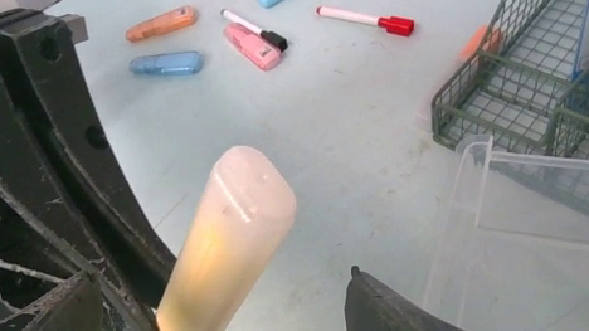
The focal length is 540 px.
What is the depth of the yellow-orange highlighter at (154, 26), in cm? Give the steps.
Real size ≈ 9.0 cm
Opposite edges: (125, 36), (197, 12)
Size in pixels = √((197 − 125)² + (36 − 12)²) = 76 px
Depth = focal length × real size ÷ size in pixels = 540 × 9.0 ÷ 76 = 63.9 cm
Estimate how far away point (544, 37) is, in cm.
47.5
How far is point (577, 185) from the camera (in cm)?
21.7
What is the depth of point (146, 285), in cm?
18.6
